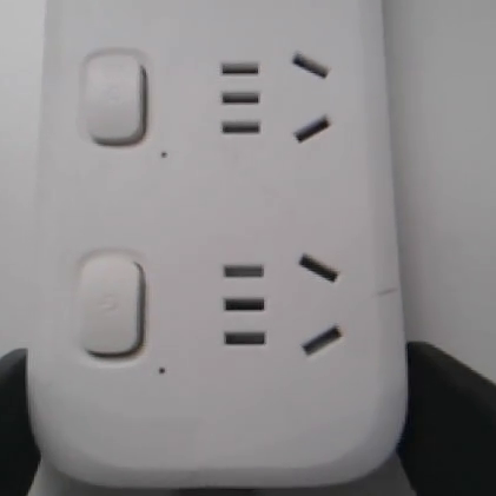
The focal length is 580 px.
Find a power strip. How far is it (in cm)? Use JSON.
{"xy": [218, 346], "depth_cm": 10.6}
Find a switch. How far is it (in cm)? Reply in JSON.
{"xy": [116, 77], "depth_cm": 12.1}
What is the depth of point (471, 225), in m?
0.14
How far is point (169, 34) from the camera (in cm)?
12.3
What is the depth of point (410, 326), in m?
0.14
